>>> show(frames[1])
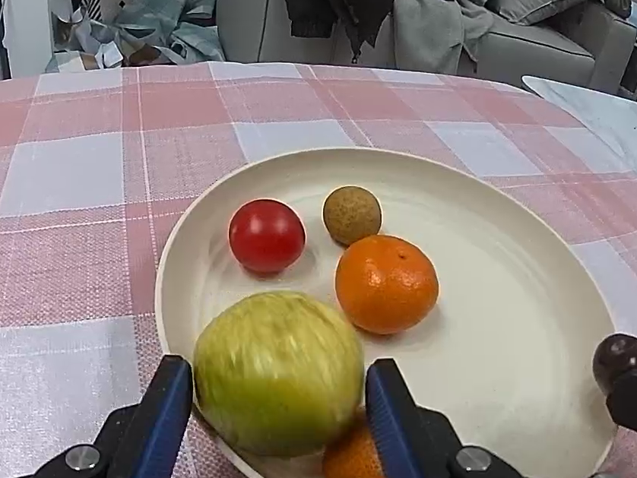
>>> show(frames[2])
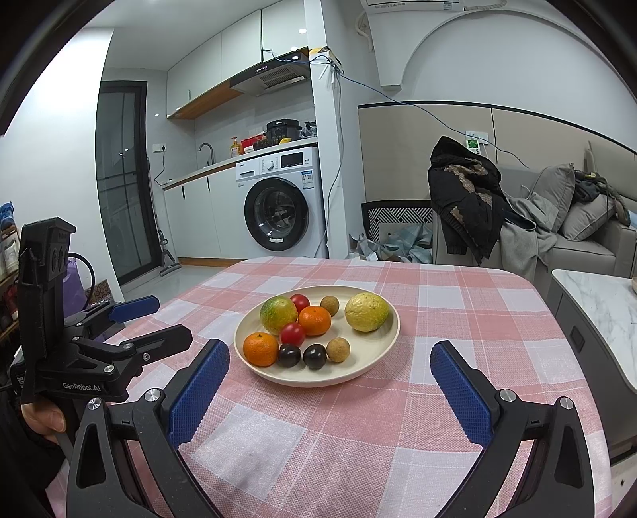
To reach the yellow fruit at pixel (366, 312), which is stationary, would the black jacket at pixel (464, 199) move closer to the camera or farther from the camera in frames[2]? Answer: Closer
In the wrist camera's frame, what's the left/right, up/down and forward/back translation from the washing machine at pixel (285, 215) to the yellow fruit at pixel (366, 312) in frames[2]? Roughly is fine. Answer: Right by 0.35 m, down by 0.45 m, back by 1.33 m
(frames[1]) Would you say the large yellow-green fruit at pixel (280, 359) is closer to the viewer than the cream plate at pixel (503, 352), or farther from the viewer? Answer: Closer
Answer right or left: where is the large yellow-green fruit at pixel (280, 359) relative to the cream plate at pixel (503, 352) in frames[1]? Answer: Left
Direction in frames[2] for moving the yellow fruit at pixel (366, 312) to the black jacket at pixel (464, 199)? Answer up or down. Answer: Up
